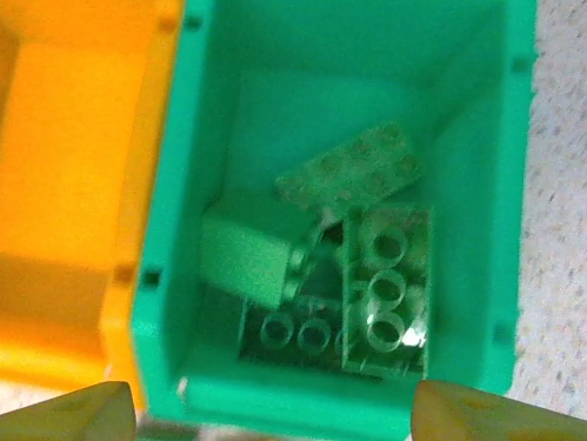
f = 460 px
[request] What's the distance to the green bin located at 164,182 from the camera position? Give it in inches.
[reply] It's 5.9 inches away.
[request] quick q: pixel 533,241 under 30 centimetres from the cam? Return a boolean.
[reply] true
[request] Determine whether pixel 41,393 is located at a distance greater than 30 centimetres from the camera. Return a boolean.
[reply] false
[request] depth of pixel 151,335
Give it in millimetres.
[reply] 143 millimetres.
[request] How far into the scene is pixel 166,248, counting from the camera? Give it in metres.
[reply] The camera is 0.146 metres from pixel 166,248.
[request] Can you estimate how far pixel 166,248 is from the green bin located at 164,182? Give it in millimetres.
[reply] Somewhere around 22 millimetres.
